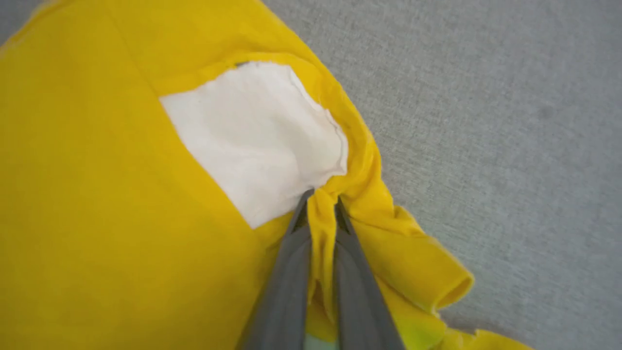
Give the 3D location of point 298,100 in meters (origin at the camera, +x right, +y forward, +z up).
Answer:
(-0.005, 0.103, 0.031)

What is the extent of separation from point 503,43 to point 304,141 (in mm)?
113

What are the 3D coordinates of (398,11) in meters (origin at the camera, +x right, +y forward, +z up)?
(0.042, 0.111, 0.076)

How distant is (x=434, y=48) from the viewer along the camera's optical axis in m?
0.11

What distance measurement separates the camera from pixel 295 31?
0.10m

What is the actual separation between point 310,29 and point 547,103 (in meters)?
0.12

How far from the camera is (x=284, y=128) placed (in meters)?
0.10

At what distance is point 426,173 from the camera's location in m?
0.10

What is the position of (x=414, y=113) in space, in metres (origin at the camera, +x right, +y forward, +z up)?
(0.047, 0.106, 0.026)

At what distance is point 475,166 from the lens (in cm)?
10.7

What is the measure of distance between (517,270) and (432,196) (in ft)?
0.18

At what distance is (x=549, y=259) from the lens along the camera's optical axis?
107 mm

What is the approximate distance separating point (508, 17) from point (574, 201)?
0.327ft

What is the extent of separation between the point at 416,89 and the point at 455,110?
0.02m

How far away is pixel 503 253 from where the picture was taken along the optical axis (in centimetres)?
10.5

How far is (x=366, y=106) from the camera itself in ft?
0.34

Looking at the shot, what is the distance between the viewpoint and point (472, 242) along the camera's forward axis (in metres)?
0.10

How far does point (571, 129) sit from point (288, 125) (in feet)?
0.47
